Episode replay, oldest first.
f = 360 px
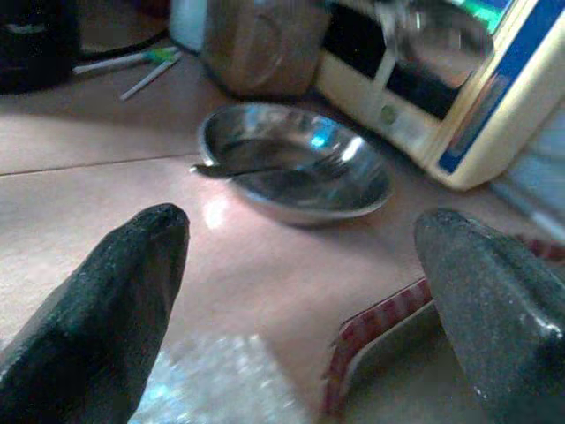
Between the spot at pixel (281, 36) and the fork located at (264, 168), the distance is 6.1 inches.
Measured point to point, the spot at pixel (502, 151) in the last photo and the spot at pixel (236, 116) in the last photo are 9.2 inches apart.
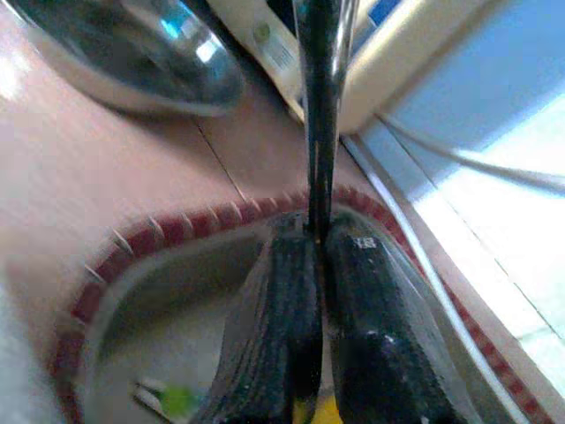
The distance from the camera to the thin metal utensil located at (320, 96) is 2.7 inches.
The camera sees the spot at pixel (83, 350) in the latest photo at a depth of 5.2 inches.
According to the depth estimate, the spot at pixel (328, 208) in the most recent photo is 3.2 inches from the camera.
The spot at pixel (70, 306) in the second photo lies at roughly 5.2 inches from the camera.
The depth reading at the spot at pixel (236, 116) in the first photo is 12.2 inches.
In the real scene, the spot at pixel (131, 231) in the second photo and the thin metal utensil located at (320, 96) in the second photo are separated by 5.1 inches, point to point.
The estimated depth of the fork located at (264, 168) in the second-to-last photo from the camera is 11.6 inches.
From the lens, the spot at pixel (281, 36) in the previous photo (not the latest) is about 14.0 inches away.
